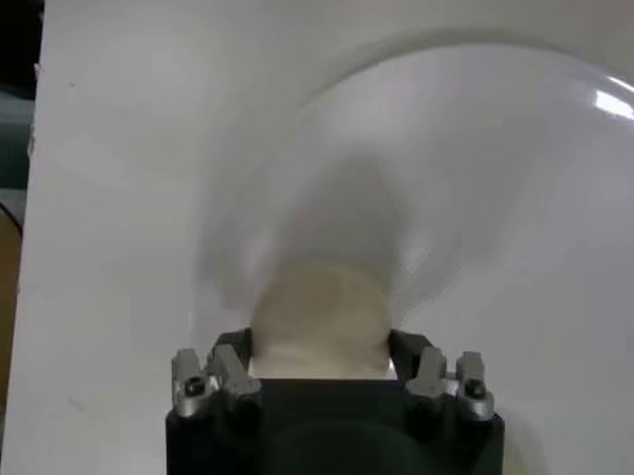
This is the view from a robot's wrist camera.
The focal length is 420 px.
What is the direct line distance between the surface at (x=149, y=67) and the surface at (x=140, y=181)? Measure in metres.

0.070

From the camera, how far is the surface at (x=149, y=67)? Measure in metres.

0.256

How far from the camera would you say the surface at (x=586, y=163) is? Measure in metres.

0.238

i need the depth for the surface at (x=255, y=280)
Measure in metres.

0.244

